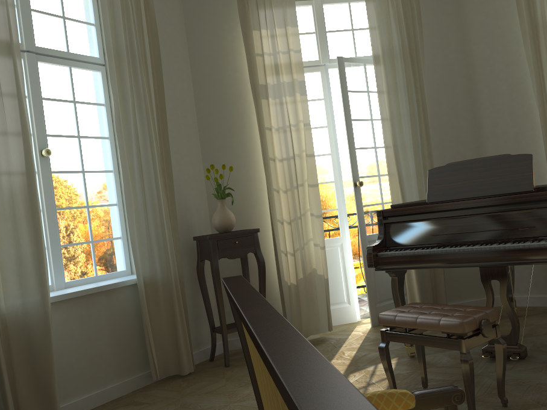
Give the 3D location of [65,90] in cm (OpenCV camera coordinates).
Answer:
(-169, -93, 434)

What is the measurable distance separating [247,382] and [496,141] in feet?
11.2

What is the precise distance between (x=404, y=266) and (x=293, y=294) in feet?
4.82

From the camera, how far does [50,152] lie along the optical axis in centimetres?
404

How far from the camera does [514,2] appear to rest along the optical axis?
17.1 feet

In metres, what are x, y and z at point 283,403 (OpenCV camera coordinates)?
(0.01, 0.27, 0.72)

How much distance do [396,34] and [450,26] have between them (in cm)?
68

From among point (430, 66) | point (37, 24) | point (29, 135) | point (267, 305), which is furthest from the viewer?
point (430, 66)

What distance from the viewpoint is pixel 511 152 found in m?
5.30

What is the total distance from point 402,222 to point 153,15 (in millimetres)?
2676

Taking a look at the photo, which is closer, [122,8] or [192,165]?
[122,8]

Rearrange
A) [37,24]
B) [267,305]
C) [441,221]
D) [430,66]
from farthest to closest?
[430,66] > [37,24] > [441,221] > [267,305]

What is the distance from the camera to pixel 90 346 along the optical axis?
3.90m

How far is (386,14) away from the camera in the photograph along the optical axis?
521cm

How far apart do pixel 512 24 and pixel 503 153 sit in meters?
1.25

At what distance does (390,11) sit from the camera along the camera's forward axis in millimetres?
5216

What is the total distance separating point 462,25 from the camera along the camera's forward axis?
18.1ft

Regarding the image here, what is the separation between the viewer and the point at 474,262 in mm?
3464

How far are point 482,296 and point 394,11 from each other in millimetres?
2987

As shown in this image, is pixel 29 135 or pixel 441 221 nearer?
pixel 29 135

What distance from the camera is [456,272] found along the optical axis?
213 inches

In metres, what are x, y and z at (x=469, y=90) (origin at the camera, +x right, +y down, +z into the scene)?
(2.01, -1.18, 5.50)
